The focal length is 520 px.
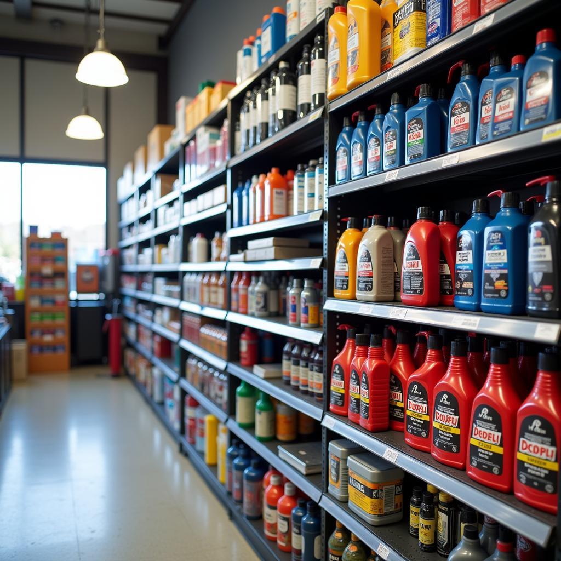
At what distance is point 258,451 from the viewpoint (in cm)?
289

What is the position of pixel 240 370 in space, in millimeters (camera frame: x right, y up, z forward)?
(-250, -559, 3236)

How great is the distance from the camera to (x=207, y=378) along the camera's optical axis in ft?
13.0

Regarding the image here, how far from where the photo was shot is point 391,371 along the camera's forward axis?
1892 millimetres

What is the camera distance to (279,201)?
2.81 m

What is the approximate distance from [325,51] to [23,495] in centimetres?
334

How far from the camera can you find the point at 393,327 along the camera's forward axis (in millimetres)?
2053

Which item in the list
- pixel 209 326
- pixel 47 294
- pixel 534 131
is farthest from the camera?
pixel 47 294

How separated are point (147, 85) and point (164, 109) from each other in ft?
1.61

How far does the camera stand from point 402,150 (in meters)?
1.79

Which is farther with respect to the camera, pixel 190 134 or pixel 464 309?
pixel 190 134

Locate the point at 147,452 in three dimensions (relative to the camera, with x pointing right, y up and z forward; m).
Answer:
(-1.13, -1.45, 4.40)

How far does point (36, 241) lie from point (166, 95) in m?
3.24

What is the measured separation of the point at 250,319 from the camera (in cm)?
306

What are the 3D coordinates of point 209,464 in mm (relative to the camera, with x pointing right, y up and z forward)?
(-518, -1336, 3779)

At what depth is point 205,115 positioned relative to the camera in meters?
4.06

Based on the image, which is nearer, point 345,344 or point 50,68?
point 345,344

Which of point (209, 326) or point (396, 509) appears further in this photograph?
point (209, 326)

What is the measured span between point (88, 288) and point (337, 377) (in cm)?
714

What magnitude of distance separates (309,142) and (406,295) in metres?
1.45

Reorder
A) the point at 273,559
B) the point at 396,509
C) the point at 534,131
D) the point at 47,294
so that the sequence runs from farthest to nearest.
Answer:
1. the point at 47,294
2. the point at 273,559
3. the point at 396,509
4. the point at 534,131

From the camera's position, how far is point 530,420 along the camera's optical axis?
49.3 inches

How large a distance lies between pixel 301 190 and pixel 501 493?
1642 mm
